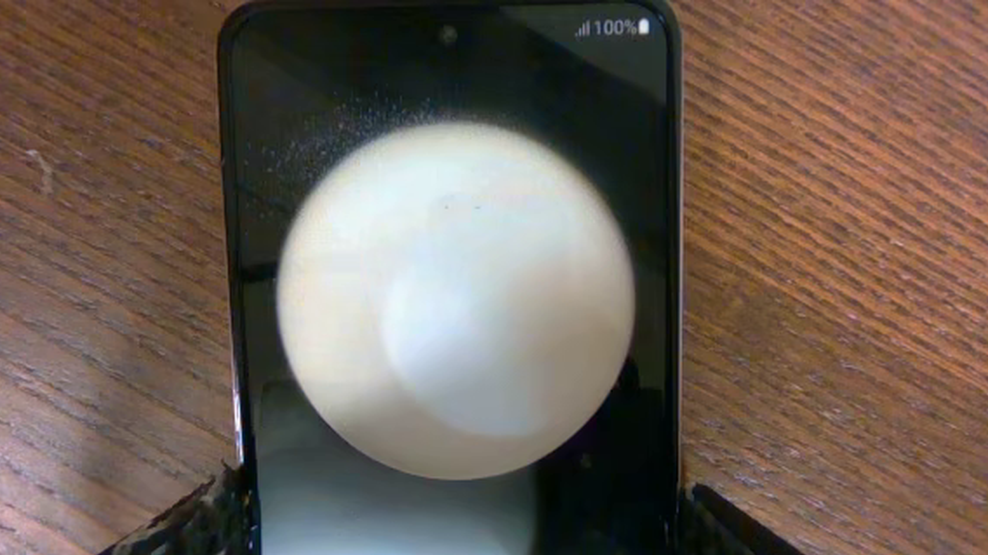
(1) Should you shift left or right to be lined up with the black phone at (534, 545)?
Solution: right
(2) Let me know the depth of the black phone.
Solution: 9.1 centimeters
